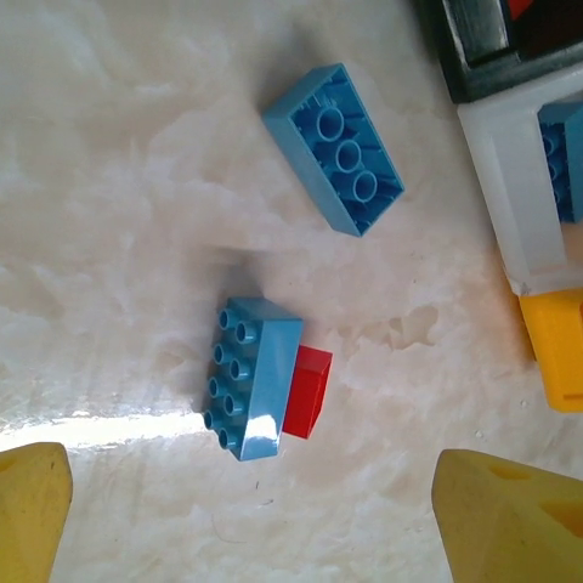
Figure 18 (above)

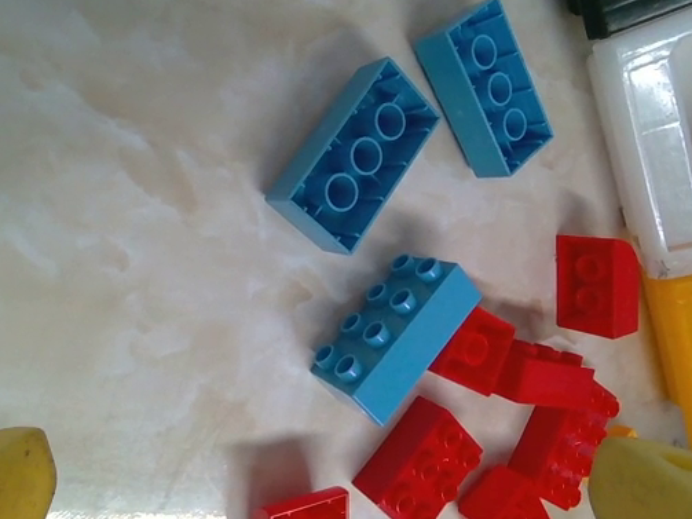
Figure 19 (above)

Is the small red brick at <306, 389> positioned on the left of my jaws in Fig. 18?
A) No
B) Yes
A) No
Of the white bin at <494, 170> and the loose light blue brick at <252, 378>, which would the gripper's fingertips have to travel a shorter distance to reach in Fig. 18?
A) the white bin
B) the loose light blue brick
B) the loose light blue brick
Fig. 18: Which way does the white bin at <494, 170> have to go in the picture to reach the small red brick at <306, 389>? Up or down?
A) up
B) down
B) down
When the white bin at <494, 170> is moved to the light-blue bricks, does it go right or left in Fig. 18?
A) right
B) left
B) left
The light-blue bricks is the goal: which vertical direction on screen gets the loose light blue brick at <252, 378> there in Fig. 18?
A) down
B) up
B) up
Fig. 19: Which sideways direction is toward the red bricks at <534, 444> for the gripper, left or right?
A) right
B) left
A) right
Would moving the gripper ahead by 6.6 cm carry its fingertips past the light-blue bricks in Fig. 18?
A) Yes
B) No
B) No
